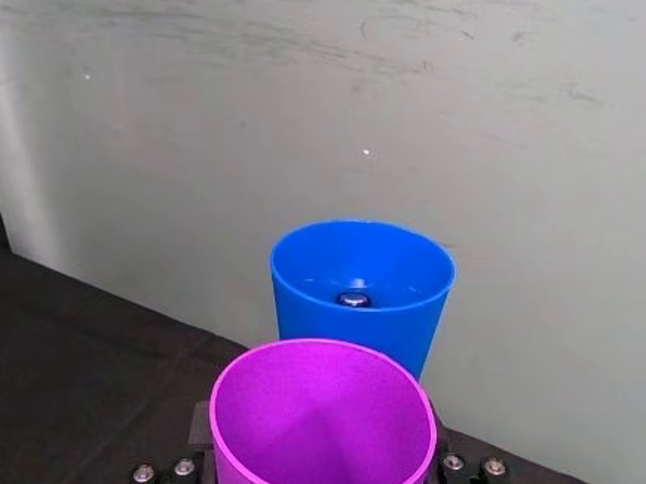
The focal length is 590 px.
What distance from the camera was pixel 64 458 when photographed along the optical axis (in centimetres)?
33.3

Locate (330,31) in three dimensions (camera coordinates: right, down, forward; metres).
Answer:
(0.007, -0.214, 0.593)

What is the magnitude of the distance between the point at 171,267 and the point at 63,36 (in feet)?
1.179

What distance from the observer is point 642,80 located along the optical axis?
0.504 meters

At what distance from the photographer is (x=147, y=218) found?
84.2 centimetres

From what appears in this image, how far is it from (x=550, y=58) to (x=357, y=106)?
0.189 meters

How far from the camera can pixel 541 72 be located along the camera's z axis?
53.1 cm

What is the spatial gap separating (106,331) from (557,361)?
48.8 cm

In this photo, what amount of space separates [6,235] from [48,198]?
0.120 meters

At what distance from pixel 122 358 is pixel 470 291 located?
0.407m

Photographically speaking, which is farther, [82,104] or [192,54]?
[82,104]

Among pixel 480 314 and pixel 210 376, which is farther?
pixel 480 314

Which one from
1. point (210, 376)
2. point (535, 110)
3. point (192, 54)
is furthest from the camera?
point (192, 54)

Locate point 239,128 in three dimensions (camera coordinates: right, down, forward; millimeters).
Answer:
(-100, -137, 695)

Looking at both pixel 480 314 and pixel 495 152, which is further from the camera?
pixel 480 314

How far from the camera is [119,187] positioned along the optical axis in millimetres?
835

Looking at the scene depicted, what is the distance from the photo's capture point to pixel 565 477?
348mm

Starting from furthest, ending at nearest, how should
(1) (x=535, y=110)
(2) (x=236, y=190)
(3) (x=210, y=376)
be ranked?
(2) (x=236, y=190) > (1) (x=535, y=110) > (3) (x=210, y=376)

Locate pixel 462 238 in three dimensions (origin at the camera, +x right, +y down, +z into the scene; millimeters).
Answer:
(148, -4, 643)

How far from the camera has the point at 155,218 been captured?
834 millimetres

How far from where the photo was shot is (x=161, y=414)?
1.193 ft

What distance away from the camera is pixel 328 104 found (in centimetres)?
63.2
